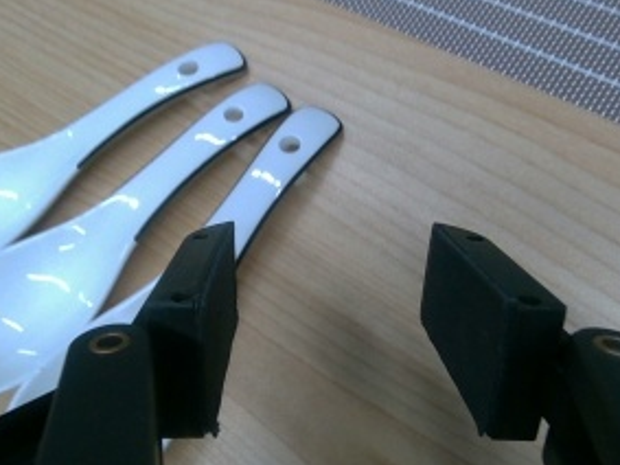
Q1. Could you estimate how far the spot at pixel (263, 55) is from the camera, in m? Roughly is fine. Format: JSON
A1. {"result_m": 0.17}

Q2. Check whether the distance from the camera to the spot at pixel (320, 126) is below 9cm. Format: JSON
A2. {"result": false}

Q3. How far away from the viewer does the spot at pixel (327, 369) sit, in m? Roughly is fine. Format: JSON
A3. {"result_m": 0.13}

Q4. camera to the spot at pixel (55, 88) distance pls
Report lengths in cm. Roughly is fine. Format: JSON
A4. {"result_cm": 18}

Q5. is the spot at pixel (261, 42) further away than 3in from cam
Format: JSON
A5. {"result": true}

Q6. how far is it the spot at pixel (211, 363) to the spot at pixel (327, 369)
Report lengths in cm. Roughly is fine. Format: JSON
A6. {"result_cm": 6}

